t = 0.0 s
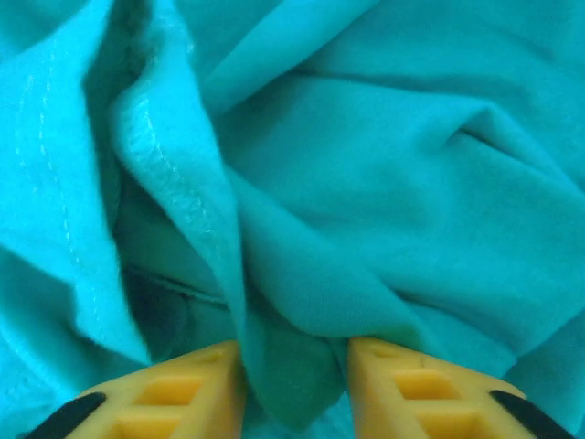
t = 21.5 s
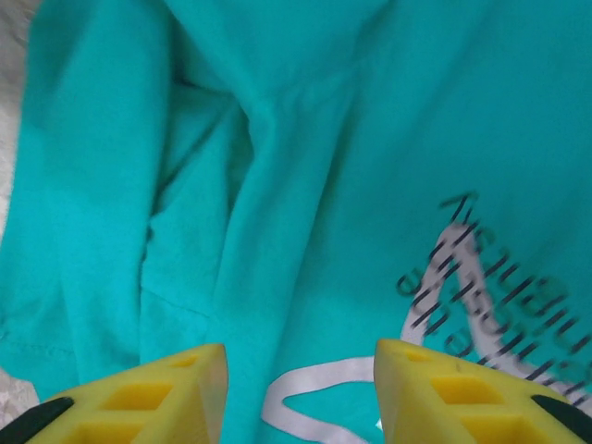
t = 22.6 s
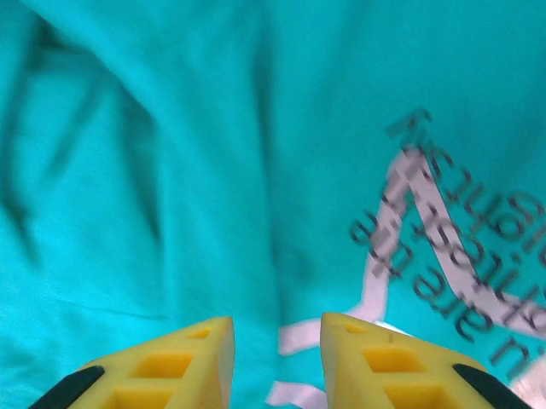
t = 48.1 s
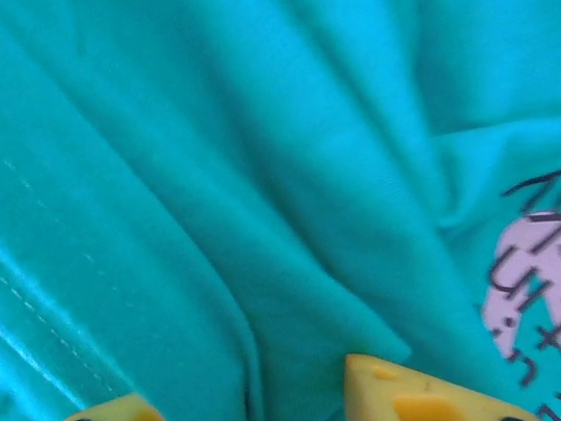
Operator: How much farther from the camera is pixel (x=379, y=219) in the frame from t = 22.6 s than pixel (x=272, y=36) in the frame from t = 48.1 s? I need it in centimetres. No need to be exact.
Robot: 5 cm
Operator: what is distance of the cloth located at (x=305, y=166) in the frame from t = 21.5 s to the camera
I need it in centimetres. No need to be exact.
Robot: about 16 cm
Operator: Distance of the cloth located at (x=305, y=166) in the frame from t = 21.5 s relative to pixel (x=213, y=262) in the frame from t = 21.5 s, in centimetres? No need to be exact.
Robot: about 6 cm
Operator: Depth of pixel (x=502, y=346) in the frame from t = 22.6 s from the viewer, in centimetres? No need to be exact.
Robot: about 15 cm
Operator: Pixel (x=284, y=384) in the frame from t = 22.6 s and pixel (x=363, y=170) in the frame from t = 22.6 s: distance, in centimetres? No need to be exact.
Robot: about 11 cm
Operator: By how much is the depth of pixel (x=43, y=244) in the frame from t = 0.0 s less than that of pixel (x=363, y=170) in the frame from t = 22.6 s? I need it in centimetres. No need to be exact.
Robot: 7 cm
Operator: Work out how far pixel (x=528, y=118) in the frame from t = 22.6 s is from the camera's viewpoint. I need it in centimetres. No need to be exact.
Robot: about 13 cm
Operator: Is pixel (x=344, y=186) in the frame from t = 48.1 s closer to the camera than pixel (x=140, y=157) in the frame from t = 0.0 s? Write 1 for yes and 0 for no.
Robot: 0
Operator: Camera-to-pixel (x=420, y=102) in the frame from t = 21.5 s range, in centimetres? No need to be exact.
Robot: about 18 cm
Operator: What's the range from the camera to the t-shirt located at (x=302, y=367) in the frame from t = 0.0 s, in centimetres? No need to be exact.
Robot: about 9 cm
